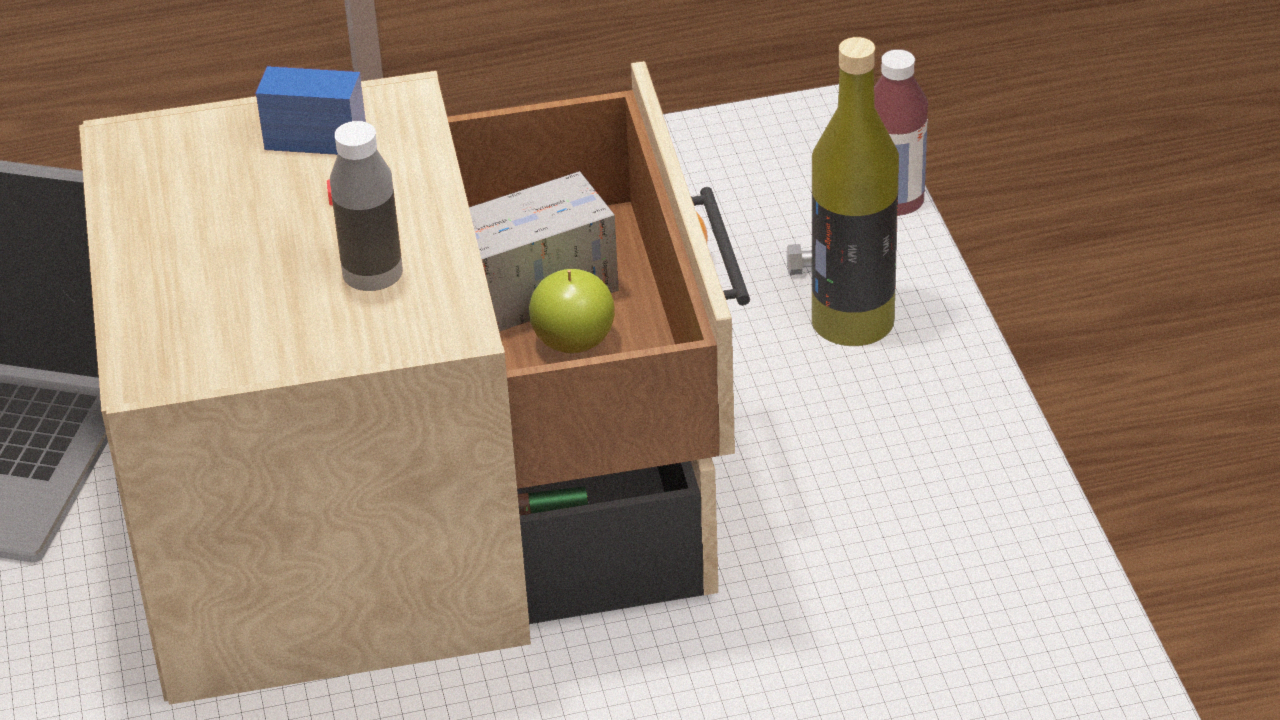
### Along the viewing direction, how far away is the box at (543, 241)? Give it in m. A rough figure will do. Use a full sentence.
The box at (543, 241) has a depth from the camera of 2.3 metres.

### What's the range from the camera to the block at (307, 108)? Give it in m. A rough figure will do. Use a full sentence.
Seen from the camera, the block at (307, 108) lies at a depth of 2.3 metres.

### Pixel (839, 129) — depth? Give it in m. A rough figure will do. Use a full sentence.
The distance from the camera to pixel (839, 129) comes out to 2.5 metres.

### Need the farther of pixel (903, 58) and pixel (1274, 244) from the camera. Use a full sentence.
Measured from the camera, the farther of pixel (903, 58) and pixel (1274, 244) is pixel (1274, 244).

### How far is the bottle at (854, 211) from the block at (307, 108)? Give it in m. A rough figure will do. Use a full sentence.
Measured in 3D, the distance from the bottle at (854, 211) to the block at (307, 108) is 0.5 metres.

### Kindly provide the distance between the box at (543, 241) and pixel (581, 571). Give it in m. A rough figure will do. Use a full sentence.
Taking depth into account, the box at (543, 241) and pixel (581, 571) are 0.3 metres apart.

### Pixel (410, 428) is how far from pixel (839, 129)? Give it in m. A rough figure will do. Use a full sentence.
The segment joining pixel (839, 129) and pixel (410, 428) has a length of 0.5 metres.

